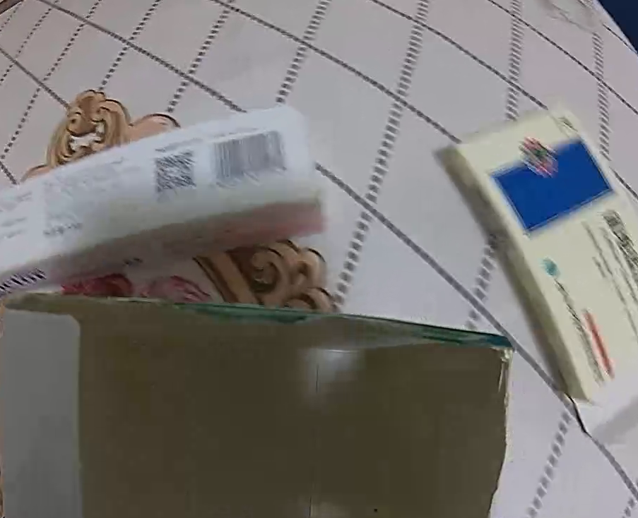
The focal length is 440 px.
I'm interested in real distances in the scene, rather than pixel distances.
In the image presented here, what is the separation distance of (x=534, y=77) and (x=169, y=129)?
215 mm

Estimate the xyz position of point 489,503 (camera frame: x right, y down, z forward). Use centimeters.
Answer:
(3.3, 4.3, 6.7)

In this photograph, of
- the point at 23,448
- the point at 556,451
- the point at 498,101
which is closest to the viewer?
the point at 23,448

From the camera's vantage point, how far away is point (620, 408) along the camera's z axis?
0.159 meters

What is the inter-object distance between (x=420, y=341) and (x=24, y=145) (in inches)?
11.35

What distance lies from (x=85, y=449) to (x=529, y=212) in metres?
0.196

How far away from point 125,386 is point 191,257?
148 millimetres

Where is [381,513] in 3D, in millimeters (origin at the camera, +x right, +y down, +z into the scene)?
(12, 41, 62)

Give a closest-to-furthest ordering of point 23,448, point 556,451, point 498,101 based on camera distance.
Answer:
point 23,448 → point 556,451 → point 498,101

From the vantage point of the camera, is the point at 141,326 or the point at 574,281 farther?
the point at 574,281

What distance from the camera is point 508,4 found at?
0.244m

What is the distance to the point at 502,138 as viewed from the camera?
0.660 ft

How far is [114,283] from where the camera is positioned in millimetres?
204

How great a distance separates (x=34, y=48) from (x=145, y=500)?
371 millimetres

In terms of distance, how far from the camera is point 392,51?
9.19 inches

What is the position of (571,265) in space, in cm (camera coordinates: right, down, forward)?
(11.7, -0.2, 17.9)

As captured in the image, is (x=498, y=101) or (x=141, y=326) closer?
(x=141, y=326)

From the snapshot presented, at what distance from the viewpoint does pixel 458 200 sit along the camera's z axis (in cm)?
20.4

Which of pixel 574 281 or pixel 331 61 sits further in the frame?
pixel 331 61

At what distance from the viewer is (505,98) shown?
0.722 ft

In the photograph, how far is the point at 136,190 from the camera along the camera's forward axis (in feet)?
0.586

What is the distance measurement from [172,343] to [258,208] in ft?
0.375

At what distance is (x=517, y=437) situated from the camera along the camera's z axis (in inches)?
6.68
